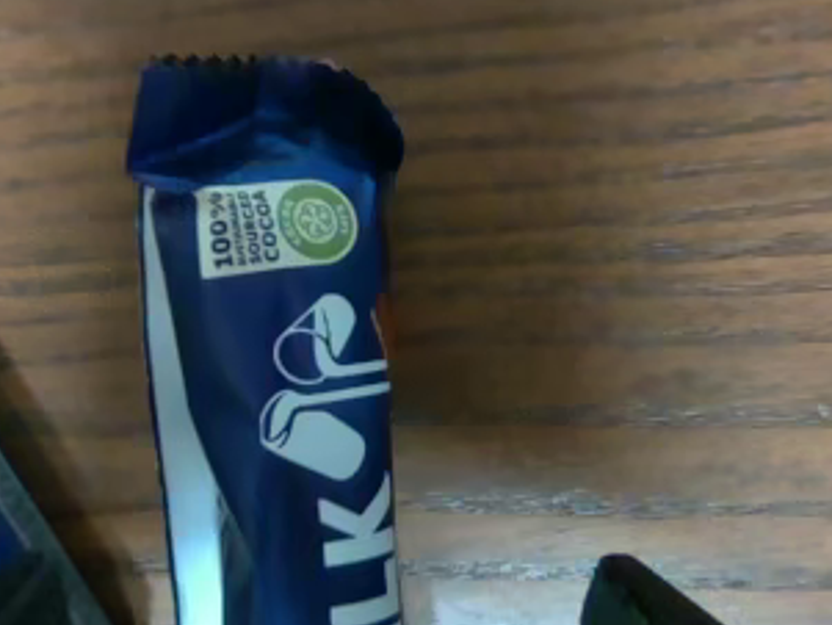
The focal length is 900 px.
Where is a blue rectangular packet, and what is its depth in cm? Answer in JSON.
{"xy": [263, 159], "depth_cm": 10.3}
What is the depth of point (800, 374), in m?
0.121
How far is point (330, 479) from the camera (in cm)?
10.0
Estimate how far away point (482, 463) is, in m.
0.127
